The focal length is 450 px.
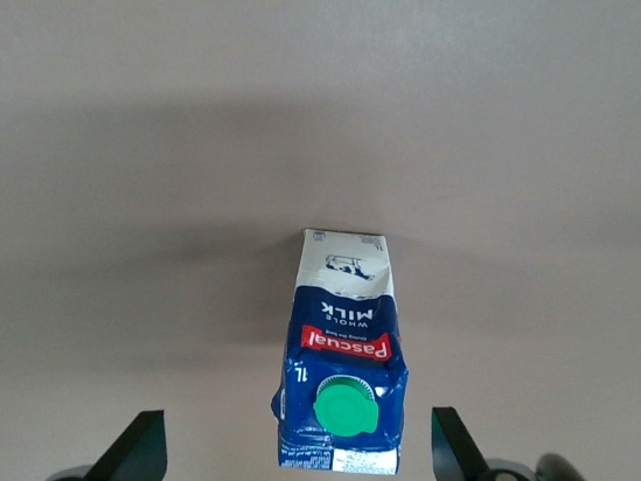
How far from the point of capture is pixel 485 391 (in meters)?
0.484

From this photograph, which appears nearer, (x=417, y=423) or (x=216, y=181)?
(x=216, y=181)

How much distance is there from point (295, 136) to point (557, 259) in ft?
0.898

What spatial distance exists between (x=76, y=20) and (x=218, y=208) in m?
0.184

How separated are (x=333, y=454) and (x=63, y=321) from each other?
1.113ft

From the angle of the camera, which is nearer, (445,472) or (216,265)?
(445,472)

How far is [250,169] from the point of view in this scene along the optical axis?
0.402 meters

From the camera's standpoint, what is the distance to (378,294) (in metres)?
0.320

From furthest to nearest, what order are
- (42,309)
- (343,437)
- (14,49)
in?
(42,309), (14,49), (343,437)

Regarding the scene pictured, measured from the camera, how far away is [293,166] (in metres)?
0.400

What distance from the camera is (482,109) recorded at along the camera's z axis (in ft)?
1.248

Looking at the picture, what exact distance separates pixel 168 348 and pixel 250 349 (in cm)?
8.5

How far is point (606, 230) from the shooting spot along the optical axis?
41.7cm

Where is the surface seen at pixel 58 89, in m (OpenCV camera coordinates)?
(-0.218, -0.126, 0.380)

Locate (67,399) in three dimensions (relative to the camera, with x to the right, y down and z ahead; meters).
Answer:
(-0.279, 0.175, 0.494)

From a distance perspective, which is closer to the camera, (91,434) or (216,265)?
(216,265)

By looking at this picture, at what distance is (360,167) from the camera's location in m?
0.400

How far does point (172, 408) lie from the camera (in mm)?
496

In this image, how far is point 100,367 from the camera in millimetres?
478

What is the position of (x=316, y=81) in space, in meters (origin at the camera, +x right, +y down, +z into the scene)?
(-0.003, -0.131, 0.375)

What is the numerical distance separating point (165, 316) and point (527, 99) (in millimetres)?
391

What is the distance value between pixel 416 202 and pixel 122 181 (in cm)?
26.5

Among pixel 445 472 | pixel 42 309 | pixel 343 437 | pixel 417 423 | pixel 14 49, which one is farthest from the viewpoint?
pixel 417 423
